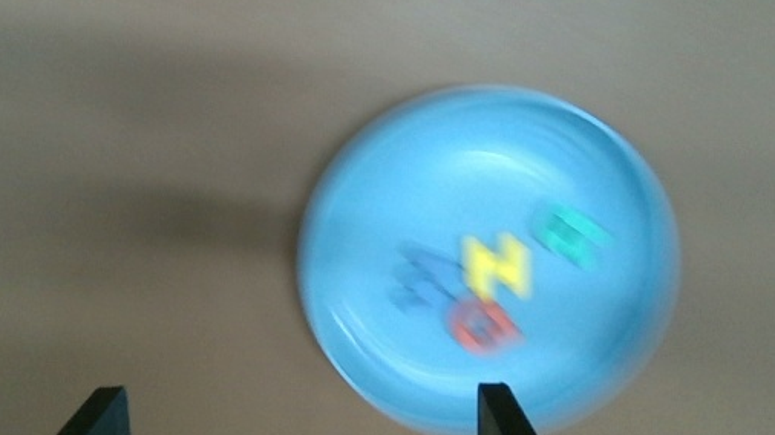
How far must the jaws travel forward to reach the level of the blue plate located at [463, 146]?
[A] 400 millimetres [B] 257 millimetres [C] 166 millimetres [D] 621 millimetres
[C]
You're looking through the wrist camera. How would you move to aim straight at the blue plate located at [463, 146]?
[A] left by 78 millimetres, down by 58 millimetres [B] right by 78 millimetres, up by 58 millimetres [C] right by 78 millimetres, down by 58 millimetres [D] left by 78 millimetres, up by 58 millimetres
[B]
